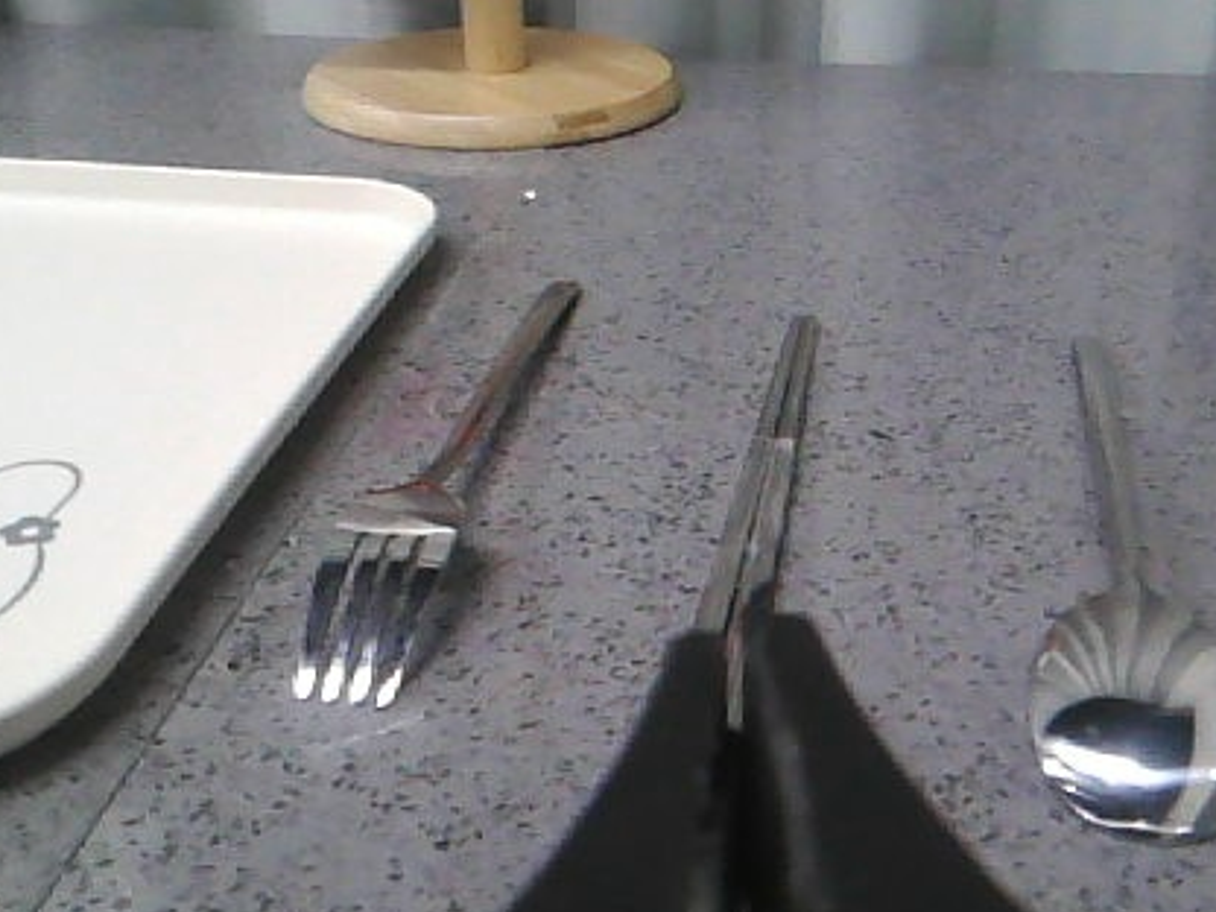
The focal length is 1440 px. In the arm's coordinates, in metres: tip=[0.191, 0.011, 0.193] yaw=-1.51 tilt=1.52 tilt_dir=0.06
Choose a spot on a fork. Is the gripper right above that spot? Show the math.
Fork: pixel (372, 589)
Going straight down, the gripper lands: below the image
Error right in the image ≈ -0.070 m
Error up in the image ≈ 0.135 m
Image right, in the arm's axes = (cos(yaw), sin(yaw)) = (cos(-1.51), sin(-1.51)) = (0.061, -0.998)
Image up, in the arm's axes = (-sin(yaw), cos(yaw)) = (0.998, 0.061)
Move = error right * image right + error up * image up = -0.070 * (0.061, -0.998) + 0.135 * (0.998, 0.061) = (0.130, 0.078) m
Goal = tip + move = (0.191, 0.011) + (0.130, 0.078) = (0.321, 0.089) m
Distance to move = sqrt(0.130^2 + 0.078^2) = 0.152 m
Lined up (within 0.02 m)? 0.152 >= 0.02, so no
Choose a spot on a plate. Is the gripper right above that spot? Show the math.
Plate: pixel (57, 358)
Going straight down, the gripper lands: below the image
Error right in the image ≈ -0.171 m
Error up in the image ≈ 0.236 m
Image right, in the arm's axes = (cos(yaw), sin(yaw)) = (cos(-1.51), sin(-1.51)) = (0.061, -0.998)
Image up, in the arm's axes = (-sin(yaw), cos(yaw)) = (0.998, 0.061)
Move = error right * image right + error up * image up = -0.171 * (0.061, -0.998) + 0.236 * (0.998, 0.061) = (0.225, 0.185) m
Goal = tip + move = (0.191, 0.011) + (0.225, 0.185) = (0.416, 0.196) m
Distance to move = sqrt(0.225^2 + 0.185^2) = 0.291 m
Lined up (within 0.02 m)? 0.291 >= 0.02, so no
